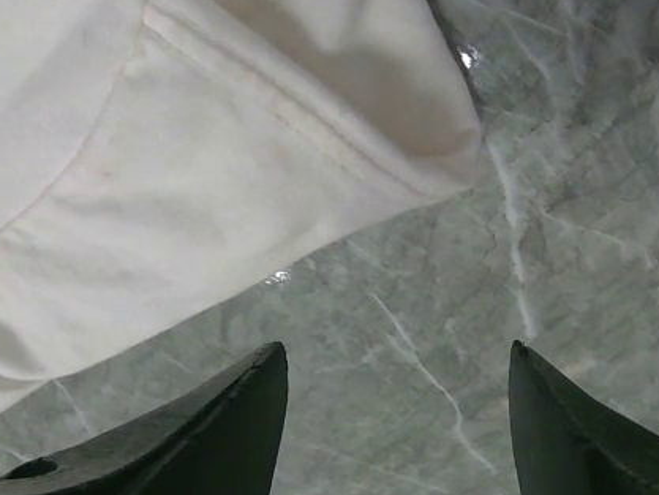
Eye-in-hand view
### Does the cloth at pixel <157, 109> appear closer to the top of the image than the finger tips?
yes

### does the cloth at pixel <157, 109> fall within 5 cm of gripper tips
no

